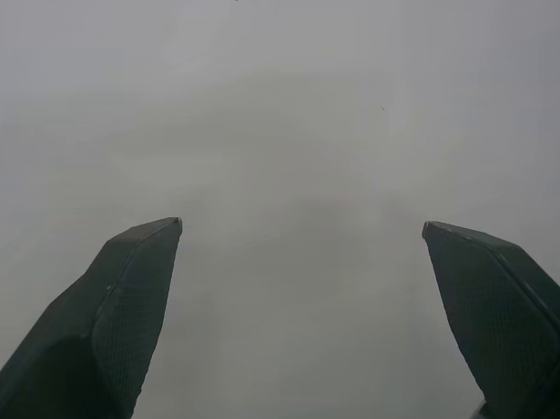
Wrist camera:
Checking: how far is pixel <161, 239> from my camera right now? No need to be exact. The range from the camera to pixel <161, 239> is 86 mm.
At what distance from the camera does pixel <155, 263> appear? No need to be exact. Measured from the camera, pixel <155, 263> is 81 mm away.
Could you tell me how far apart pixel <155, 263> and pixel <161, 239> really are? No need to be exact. The actual distance between pixel <155, 263> and pixel <161, 239> is close to 7 mm.
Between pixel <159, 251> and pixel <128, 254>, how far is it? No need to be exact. The distance of pixel <128, 254> from pixel <159, 251> is about 15 mm.
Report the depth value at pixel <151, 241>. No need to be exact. The camera sees pixel <151, 241> at a depth of 79 mm.
